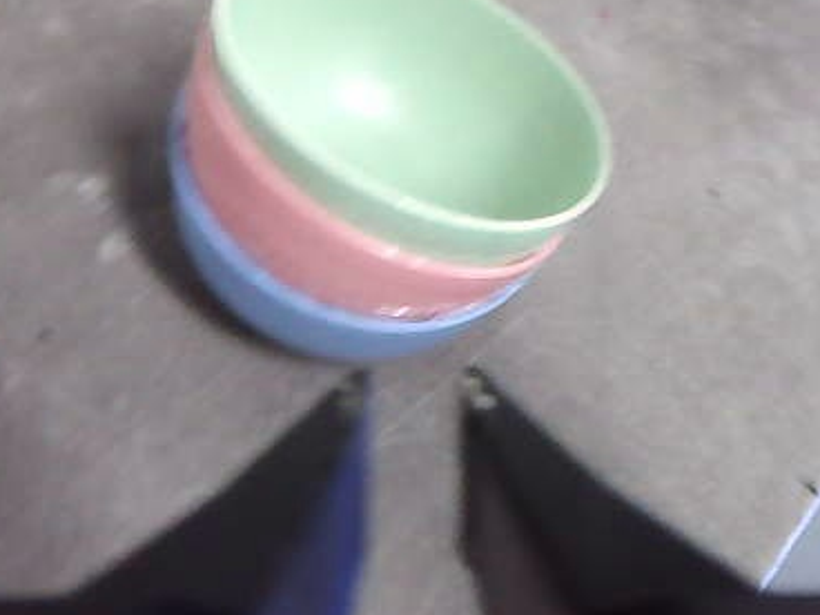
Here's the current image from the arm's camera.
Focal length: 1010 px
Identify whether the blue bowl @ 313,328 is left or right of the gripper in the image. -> For the blue bowl @ 313,328, it's left.
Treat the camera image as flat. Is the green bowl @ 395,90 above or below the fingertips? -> The green bowl @ 395,90 appears above the fingertips in the camera image.
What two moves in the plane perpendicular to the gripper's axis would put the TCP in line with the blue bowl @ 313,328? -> In the end effector's frame, pointing the fingers straight at the blue bowl @ 313,328 calls for a shift of 3.4 cm to the left and 8.7 cm down.
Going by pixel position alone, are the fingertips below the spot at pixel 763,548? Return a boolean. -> False.
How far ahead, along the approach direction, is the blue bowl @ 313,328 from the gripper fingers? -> 18.4 cm along the approach axis.
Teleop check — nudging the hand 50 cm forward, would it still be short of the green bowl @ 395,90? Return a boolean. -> false
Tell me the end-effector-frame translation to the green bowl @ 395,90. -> You'd move 0.9 cm to the left, 3.8 cm down and 31.2 cm forward.
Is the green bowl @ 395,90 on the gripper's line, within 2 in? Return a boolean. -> true
